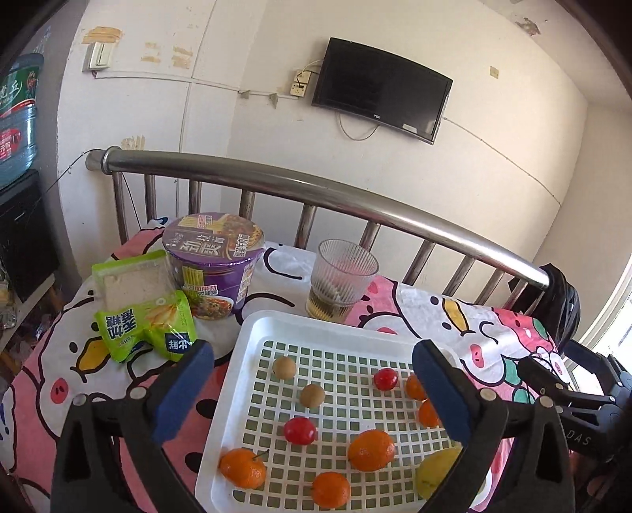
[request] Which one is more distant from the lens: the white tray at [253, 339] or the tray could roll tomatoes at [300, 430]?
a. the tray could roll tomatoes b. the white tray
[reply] b
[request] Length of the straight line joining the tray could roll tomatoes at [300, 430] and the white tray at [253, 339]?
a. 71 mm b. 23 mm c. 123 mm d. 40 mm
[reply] c
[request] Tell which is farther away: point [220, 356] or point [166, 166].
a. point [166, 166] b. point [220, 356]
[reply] a
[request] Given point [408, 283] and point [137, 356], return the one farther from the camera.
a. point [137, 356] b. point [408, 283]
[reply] b
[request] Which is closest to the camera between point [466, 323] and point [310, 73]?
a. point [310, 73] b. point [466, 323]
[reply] b
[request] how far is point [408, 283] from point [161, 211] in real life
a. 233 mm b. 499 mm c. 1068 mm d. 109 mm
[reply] c
